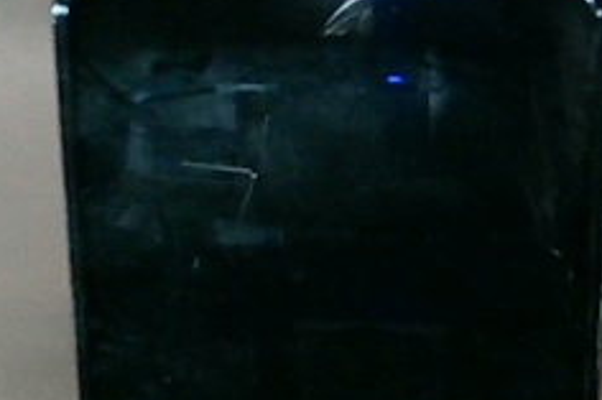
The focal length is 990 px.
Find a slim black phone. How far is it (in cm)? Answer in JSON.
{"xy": [340, 166], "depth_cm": 12.1}
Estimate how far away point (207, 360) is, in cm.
12.7
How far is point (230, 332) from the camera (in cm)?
12.6
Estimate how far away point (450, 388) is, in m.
0.127
